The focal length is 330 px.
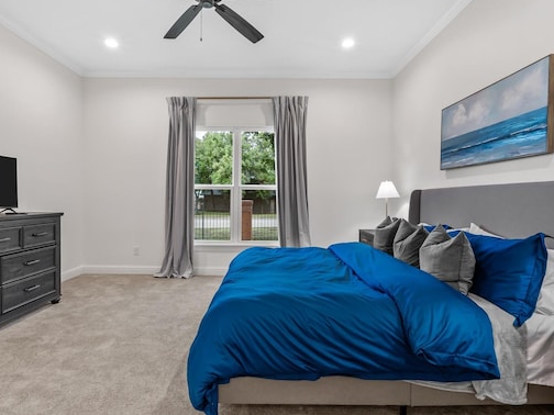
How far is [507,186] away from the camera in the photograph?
2.38 m

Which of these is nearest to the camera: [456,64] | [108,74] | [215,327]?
[215,327]

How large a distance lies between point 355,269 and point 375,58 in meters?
3.10

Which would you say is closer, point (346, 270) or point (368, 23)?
point (346, 270)

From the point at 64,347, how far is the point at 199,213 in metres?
2.61

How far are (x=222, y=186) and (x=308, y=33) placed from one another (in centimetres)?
232

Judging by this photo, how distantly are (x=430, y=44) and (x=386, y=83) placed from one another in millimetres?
1069

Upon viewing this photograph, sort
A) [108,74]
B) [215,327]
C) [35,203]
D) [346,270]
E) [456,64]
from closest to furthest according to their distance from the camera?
[215,327] < [346,270] < [456,64] < [35,203] < [108,74]

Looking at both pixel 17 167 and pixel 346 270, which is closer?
pixel 346 270

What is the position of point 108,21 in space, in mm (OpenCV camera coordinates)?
(-1726, -1900, 3280)

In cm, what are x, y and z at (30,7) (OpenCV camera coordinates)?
(-234, -190, 302)

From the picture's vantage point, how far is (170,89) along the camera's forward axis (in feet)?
15.2

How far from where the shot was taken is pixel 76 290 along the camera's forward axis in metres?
3.87

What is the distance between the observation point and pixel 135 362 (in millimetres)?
2250

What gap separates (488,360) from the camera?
5.19ft

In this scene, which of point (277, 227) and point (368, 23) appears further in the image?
point (277, 227)

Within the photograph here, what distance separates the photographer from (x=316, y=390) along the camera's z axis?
5.53 feet

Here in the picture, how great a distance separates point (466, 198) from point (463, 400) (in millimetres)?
1636

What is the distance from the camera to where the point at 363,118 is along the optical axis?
473 centimetres

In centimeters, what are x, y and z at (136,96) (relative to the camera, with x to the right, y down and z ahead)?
(-201, -160, 463)

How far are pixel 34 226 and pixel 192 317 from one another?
1767 millimetres

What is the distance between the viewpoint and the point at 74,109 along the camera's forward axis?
443 centimetres

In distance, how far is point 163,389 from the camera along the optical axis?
1.95 metres
